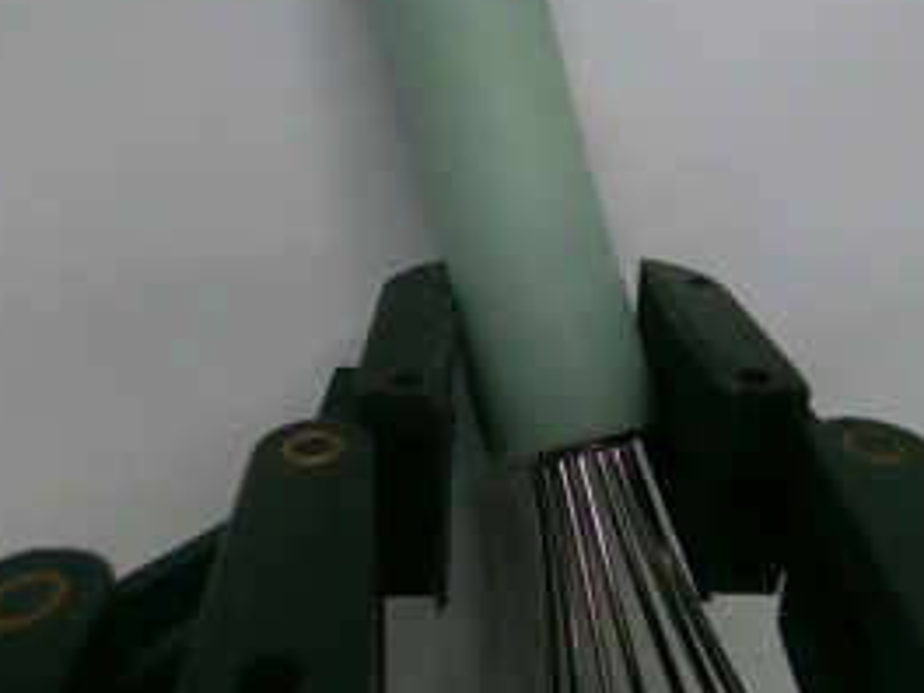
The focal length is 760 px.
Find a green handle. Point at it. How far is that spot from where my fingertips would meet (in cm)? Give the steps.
Where the fingertips would meet: pixel (530, 334), depth ≈ 11.4 cm
Green handle: pixel (561, 379), depth ≈ 8.4 cm
Forward = object depth - fingertip depth = 8.4 - 11.4 = -3.0 cm
Right of the fingertips ≈ 0.1 cm
Down from the fingertips ≈ 0.3 cm
Straight-line distance = √(forward² + right² + down²) = √((-3.0)² + 0.1² + 0.3²) = 3.0 cm
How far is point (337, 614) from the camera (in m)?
0.051
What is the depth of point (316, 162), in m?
0.113
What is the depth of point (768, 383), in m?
0.071
